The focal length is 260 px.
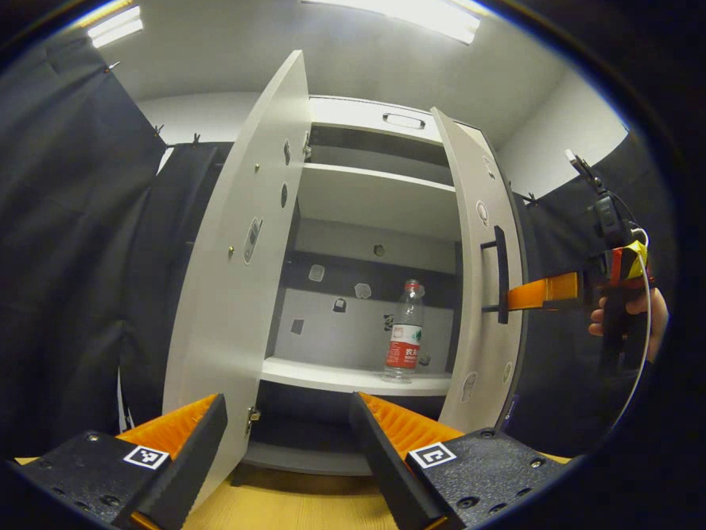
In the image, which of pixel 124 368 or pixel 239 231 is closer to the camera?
pixel 239 231

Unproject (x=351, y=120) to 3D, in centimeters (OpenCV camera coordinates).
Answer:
(1.9, -40.8, 54.6)

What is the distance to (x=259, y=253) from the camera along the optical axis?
10.36 inches

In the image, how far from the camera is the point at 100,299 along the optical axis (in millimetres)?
492

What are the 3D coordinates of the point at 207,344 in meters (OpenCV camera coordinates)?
(-0.101, 0.066, 0.151)

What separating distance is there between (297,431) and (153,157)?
126.5 cm

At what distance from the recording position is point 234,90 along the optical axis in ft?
5.088

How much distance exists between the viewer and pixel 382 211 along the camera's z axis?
2.080 feet

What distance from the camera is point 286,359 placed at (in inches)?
22.49

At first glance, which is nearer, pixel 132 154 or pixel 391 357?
pixel 391 357

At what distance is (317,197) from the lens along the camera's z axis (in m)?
0.590

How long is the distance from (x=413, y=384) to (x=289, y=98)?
599mm

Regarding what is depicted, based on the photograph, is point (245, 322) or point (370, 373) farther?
point (370, 373)

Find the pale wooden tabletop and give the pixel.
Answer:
[292, 508]

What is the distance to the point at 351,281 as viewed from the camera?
67.7 cm

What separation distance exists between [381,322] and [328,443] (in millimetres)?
377

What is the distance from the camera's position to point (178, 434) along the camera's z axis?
0.226ft

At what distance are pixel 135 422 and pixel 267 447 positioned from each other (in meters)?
0.672
